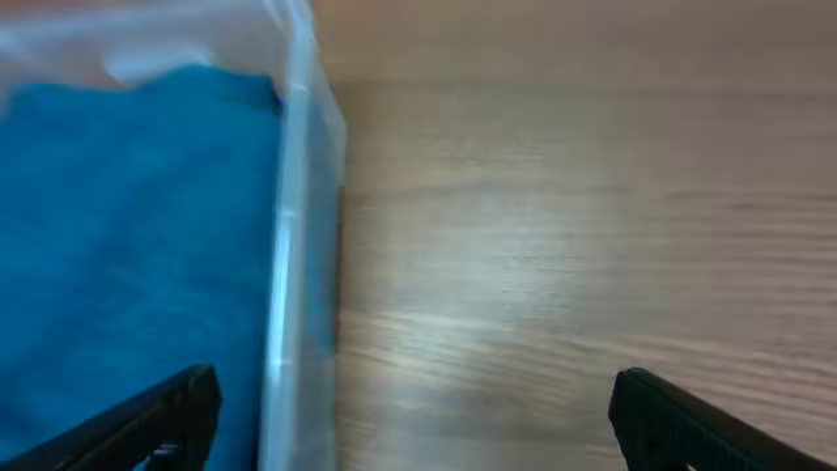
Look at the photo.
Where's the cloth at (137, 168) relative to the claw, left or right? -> left
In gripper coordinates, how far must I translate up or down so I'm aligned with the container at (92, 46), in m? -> up: 0.068m
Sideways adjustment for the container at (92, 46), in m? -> left: 0.243m
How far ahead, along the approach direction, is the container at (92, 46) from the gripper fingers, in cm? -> 27.0cm
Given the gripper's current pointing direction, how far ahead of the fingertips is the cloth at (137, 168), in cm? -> 19.9cm
